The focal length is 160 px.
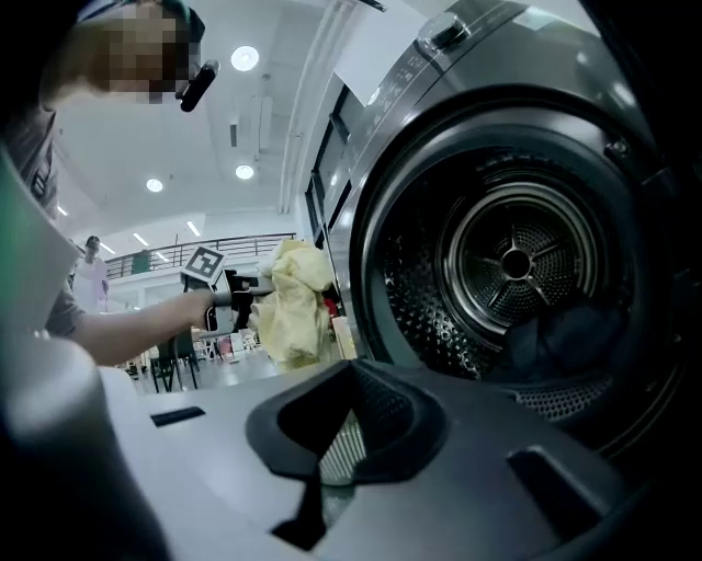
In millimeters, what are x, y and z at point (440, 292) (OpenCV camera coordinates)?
(359, 57, 615)

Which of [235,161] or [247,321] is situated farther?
[235,161]

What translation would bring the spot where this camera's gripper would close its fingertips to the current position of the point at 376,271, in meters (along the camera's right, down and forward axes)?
(0.061, -0.067, 0.232)

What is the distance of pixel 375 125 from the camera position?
0.205 metres

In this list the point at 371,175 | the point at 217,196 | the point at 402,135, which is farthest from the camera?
the point at 217,196

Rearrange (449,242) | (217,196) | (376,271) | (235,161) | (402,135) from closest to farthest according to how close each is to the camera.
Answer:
(402,135)
(376,271)
(449,242)
(235,161)
(217,196)

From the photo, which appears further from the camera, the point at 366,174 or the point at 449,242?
the point at 449,242

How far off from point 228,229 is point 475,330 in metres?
6.586

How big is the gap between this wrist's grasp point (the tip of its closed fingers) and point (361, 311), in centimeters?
25.8

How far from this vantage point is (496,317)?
46.7 cm

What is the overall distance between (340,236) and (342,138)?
3454mm

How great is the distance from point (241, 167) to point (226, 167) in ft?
2.191

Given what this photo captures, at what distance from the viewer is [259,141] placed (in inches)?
134.92

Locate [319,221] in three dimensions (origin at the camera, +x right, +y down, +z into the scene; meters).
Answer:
(-0.837, -1.502, 4.252)

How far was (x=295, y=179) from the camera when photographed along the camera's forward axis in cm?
464.8

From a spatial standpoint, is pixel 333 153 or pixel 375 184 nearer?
pixel 375 184

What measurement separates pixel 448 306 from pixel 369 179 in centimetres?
57.2

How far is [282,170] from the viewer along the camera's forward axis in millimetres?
4250

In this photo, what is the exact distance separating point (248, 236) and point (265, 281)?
5935 mm

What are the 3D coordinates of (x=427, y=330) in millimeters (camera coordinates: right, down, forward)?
(249, 173, 499)

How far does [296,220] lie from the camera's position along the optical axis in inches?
208.79

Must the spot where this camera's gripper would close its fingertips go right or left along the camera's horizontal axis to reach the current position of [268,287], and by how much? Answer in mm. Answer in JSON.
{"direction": "left", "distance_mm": 145}

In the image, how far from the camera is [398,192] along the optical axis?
0.729ft

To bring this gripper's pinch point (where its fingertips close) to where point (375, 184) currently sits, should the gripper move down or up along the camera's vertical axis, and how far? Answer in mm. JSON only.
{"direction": "up", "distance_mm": 209}

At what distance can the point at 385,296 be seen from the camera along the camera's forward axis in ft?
1.186

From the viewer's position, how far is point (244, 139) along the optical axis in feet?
10.478

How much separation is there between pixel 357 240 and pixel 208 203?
22.920 feet
